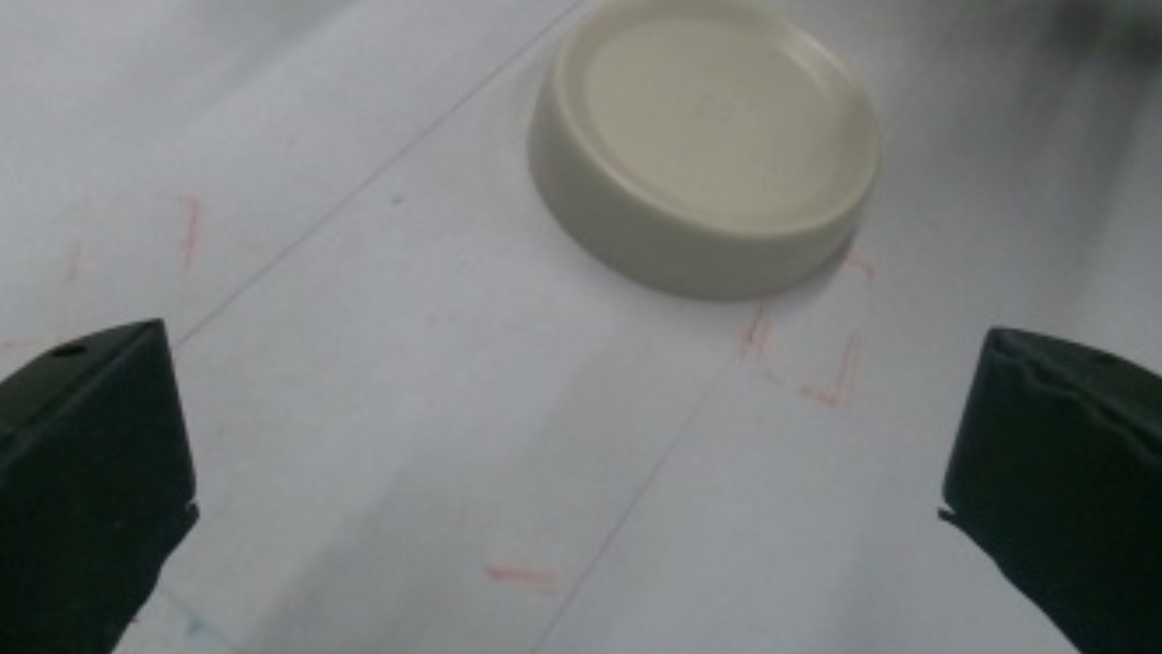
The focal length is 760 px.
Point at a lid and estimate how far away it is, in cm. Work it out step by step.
Pixel: (708, 141)
Endpoints: (530, 150), (880, 150)
Size in pixels = 880 - 530 = 350 px
Physical size: about 8.1 cm
Distance = focal length * physical size / size in pixels = 760 * 8.1 / 350 = 17.6 cm
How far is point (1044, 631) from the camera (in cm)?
15.1
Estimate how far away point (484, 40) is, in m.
0.198
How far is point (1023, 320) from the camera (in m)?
0.186
